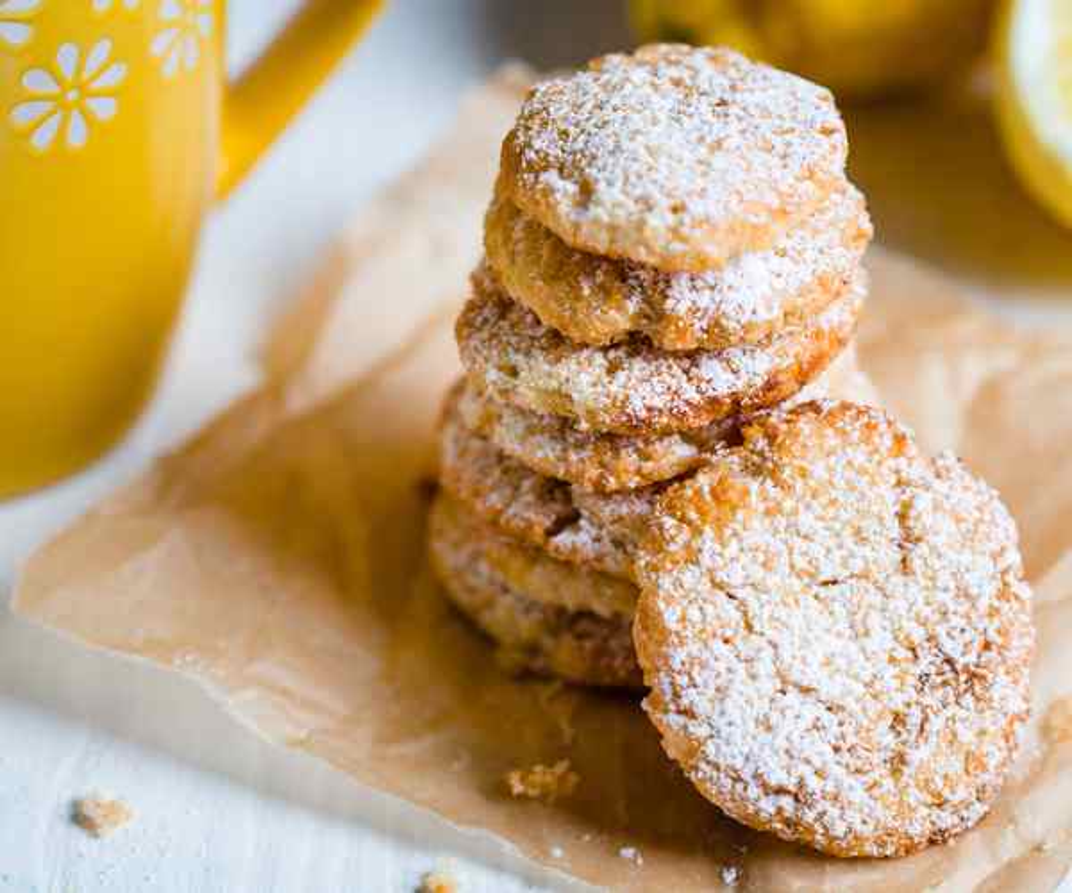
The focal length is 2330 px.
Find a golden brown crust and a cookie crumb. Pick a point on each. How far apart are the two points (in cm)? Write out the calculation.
Golden brown crust: pixel (838, 634), depth: about 30.0 cm
Cookie crumb: pixel (544, 781), depth: about 31.5 cm
Gap across the image: about 4.3 cm
Depth gap = 31.5 - 30.0 = 1.5 cm
Distance = sqrt(gap across the image^2 + depth gap^2) = sqrt(4.3^2 + 1.5^2) = 4.6 cm
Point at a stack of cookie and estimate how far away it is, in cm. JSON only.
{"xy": [724, 461], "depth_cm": 30.5}
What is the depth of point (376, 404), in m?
0.38
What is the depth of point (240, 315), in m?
0.41
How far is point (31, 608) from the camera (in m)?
0.33
